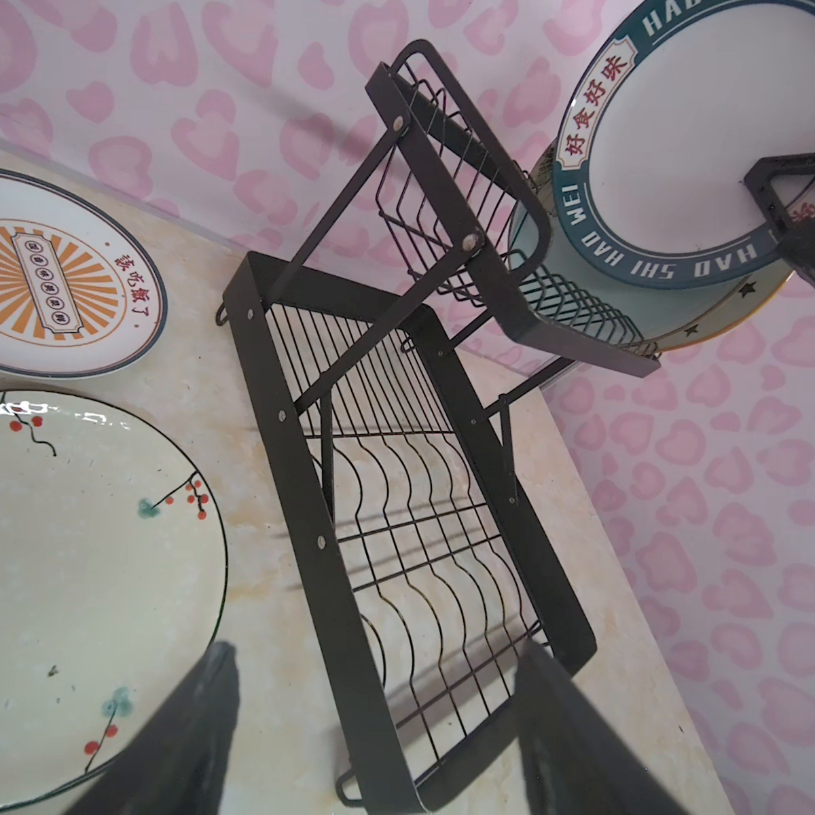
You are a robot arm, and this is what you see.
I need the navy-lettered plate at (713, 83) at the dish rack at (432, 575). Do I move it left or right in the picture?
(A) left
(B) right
(A) left
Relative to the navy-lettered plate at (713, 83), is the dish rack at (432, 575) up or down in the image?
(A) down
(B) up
(A) down
